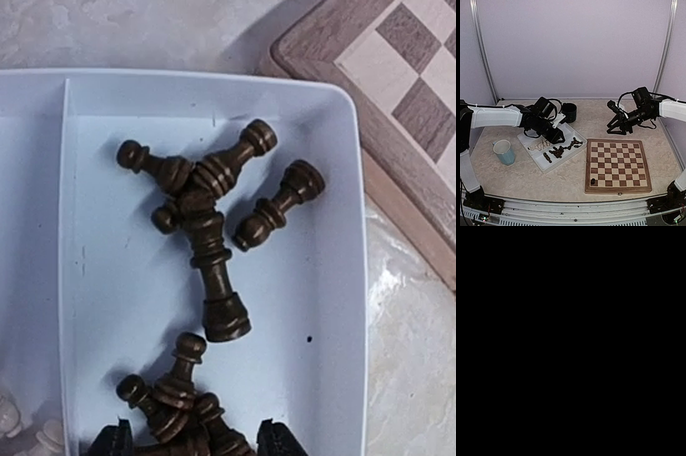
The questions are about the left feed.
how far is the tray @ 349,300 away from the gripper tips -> approximately 8.4cm
